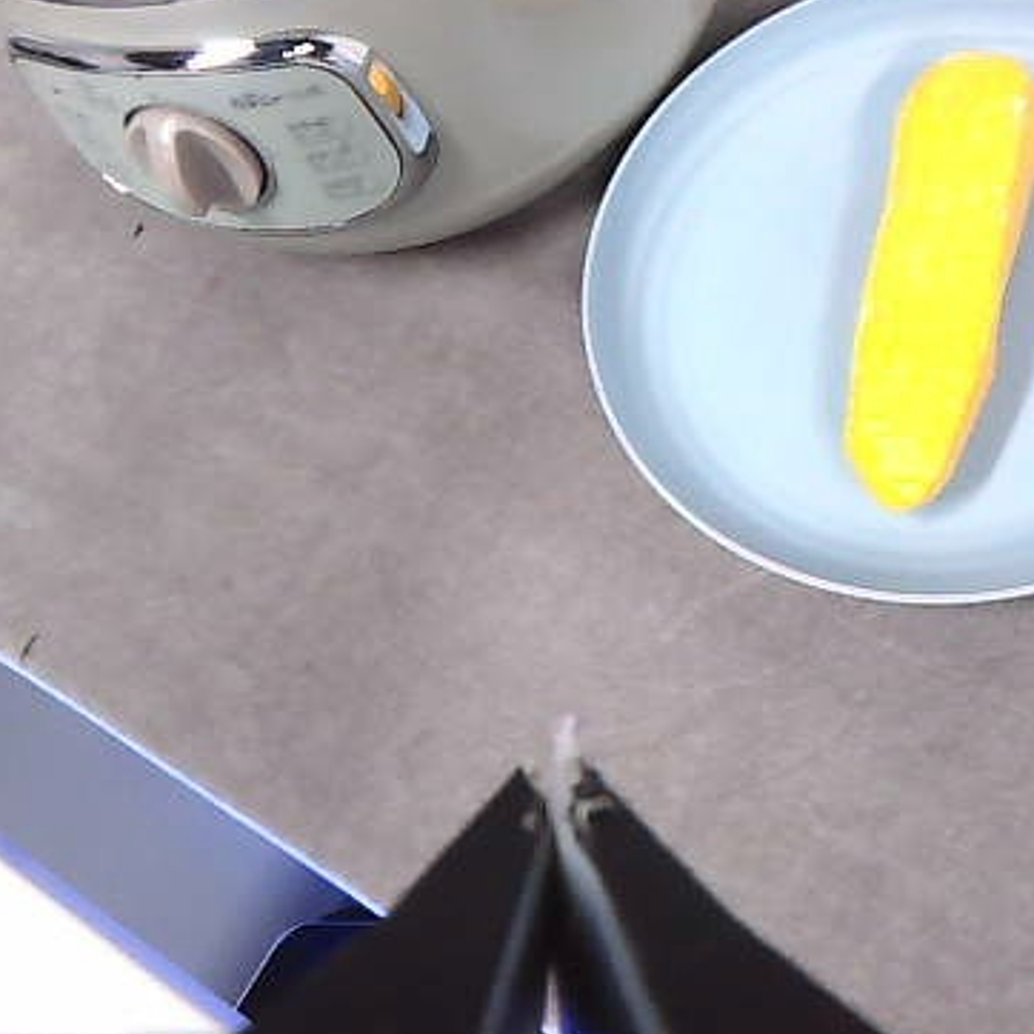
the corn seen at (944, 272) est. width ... 0.037 meters
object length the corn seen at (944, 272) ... 0.131 meters
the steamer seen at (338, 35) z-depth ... 0.328 meters
